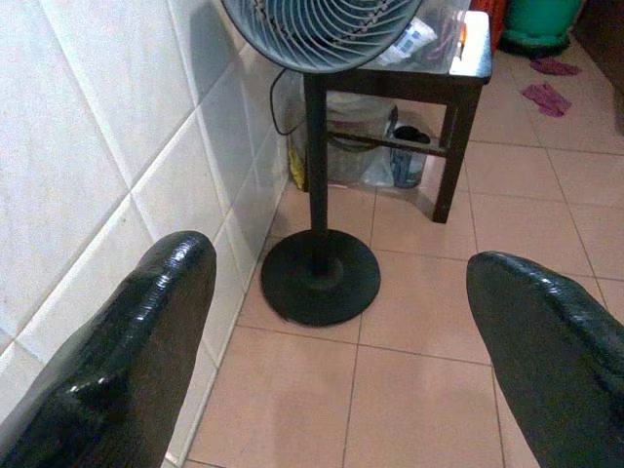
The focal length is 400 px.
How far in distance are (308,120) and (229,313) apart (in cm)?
42.9

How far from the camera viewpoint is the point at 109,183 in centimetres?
41.1

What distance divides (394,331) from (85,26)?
74.4 centimetres

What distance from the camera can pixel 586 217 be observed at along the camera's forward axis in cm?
105.5

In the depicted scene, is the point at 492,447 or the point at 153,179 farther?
the point at 492,447

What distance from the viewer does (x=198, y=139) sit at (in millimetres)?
586

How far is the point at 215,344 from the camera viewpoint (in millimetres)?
783

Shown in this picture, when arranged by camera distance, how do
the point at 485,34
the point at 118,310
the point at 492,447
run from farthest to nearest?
the point at 485,34 → the point at 492,447 → the point at 118,310

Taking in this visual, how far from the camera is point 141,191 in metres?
0.467

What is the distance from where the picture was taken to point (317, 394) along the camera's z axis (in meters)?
0.780

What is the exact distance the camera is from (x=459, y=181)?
115.9 cm

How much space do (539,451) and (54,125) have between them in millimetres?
395

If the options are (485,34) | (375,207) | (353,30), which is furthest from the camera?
(375,207)

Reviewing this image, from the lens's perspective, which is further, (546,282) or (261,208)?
(261,208)

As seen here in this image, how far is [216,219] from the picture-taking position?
27.51 inches

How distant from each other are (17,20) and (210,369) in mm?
631

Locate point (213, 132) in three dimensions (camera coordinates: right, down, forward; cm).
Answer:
(-16.4, -16.4, 63.0)

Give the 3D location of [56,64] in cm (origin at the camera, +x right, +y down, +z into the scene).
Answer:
(-21.8, -14.3, 32.9)

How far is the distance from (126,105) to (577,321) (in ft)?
1.502

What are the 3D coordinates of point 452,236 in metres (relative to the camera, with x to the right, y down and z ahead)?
(0.352, 0.004, 1.018)

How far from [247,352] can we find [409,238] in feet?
1.597

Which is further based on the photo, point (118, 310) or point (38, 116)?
point (38, 116)

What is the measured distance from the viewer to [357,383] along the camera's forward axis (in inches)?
31.18
